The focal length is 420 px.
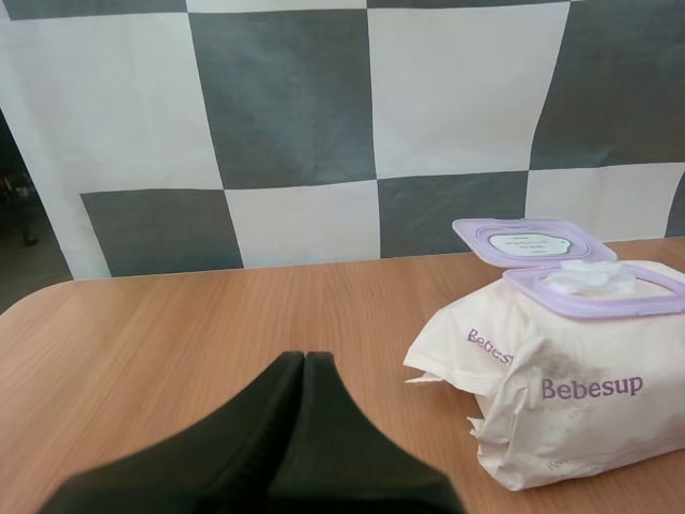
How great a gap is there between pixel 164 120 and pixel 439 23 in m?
0.26

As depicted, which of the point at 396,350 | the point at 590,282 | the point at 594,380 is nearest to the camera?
the point at 594,380

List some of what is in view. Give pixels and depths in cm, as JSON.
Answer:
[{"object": "lid", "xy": [530, 239], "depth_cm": 31.5}, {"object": "pack", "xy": [567, 391], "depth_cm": 21.5}]

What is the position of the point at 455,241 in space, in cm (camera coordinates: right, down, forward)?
(11.5, -1.6, 45.6)

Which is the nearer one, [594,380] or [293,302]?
[594,380]

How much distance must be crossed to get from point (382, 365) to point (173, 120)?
11.64 inches

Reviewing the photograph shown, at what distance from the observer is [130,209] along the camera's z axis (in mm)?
439

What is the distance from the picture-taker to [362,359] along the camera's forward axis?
13.18 inches

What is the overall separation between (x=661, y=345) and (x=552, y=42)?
0.25 meters

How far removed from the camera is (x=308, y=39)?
1.174 feet

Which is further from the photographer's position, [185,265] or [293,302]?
[185,265]

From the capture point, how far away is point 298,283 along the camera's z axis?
44.2 cm

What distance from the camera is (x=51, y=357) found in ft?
1.19

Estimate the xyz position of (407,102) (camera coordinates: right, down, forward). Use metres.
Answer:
(0.053, -0.143, 0.386)

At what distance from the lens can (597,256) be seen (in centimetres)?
29.7

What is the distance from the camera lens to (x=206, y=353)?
0.35m

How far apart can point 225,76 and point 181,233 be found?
0.571 feet

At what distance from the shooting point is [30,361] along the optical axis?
1.180 feet
